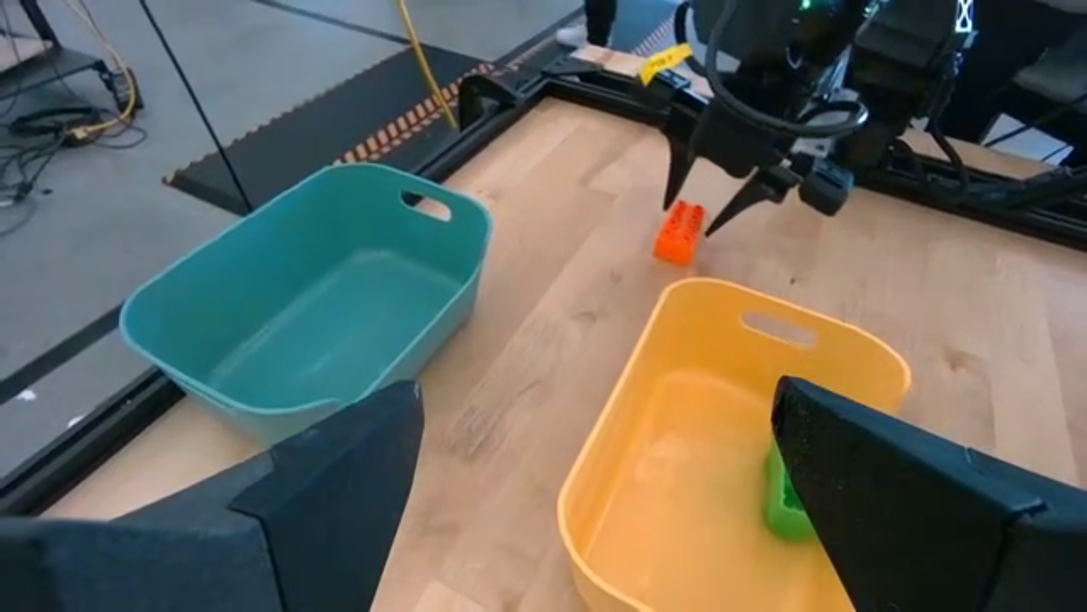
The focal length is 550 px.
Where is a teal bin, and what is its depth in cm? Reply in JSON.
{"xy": [303, 313], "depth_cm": 40.5}
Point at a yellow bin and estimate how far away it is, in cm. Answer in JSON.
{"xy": [673, 546], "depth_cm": 30.4}
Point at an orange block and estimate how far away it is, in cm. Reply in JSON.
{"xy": [681, 230], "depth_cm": 47.3}
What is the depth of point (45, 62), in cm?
216.7
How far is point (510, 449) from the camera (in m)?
0.344
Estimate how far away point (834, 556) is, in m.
0.088
